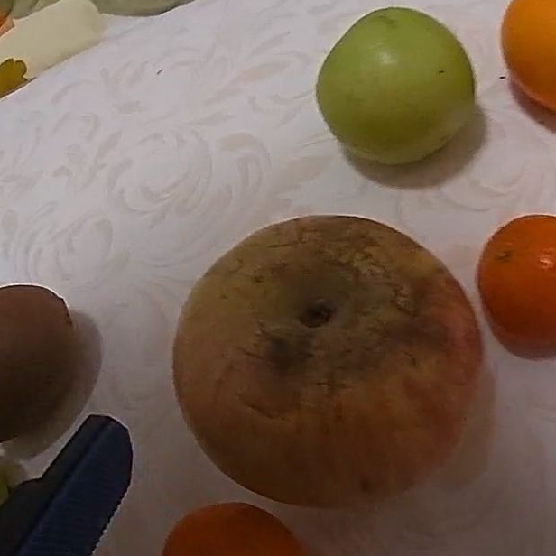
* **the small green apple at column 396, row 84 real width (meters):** 0.051
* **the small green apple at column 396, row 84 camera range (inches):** 6.3
